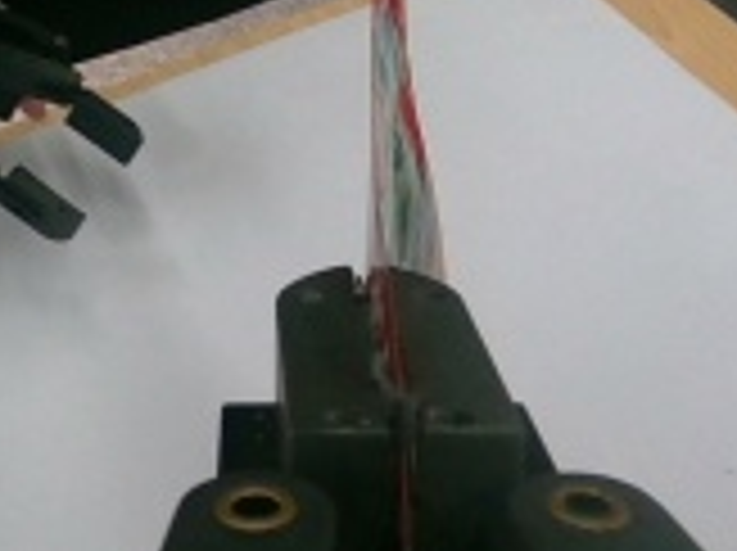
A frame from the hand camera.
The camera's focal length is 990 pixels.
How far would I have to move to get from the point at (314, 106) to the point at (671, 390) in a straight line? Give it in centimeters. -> Roughly 25.3 cm
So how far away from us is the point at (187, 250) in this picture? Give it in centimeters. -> Roughly 49.8 cm
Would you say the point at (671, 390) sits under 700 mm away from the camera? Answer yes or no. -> Yes
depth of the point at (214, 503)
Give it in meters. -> Roughly 0.072 m
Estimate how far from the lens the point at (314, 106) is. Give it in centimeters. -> Roughly 55.9 cm
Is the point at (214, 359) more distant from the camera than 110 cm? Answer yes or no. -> No
